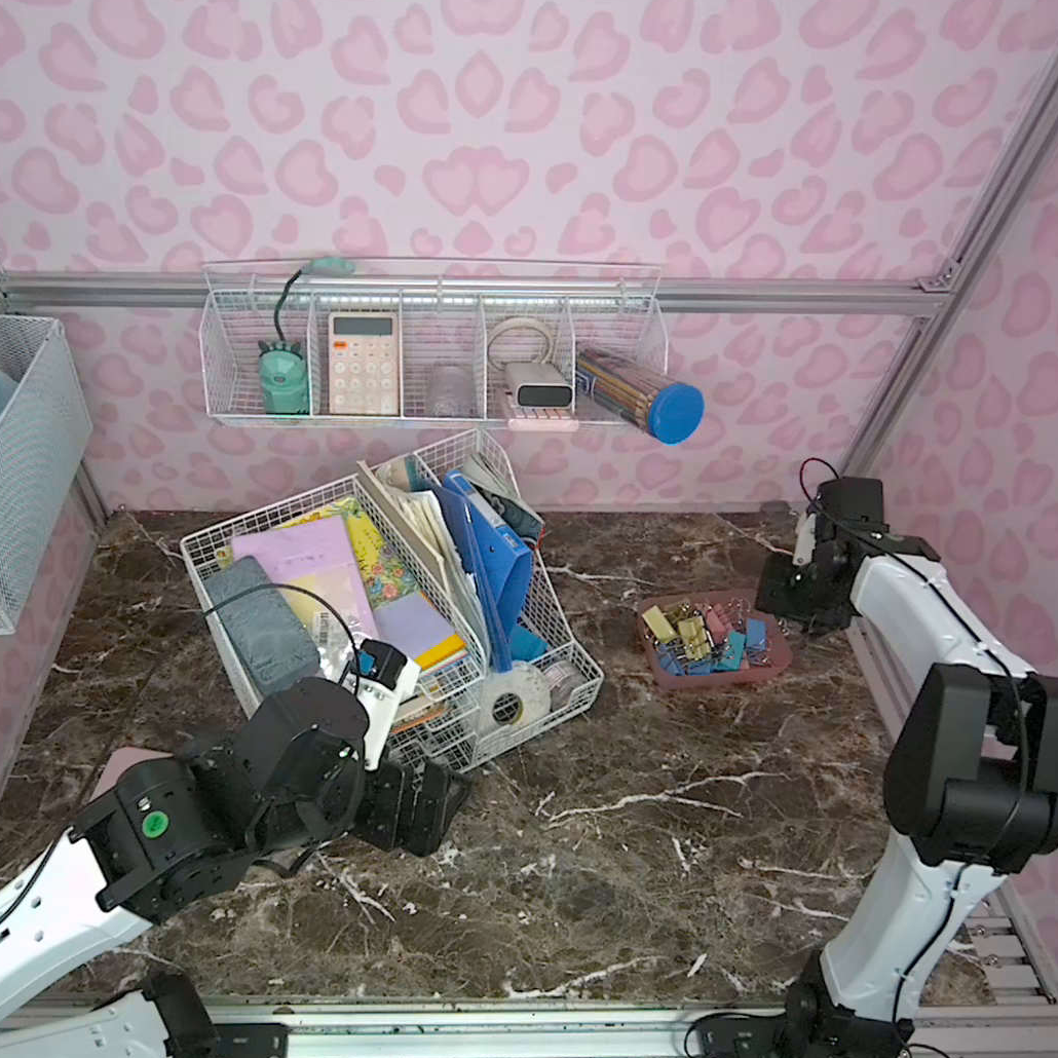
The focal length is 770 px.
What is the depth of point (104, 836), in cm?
44.2
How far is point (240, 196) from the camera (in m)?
0.90
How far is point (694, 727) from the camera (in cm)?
98.8
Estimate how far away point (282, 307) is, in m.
0.91
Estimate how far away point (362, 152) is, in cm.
86.8
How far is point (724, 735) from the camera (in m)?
0.98
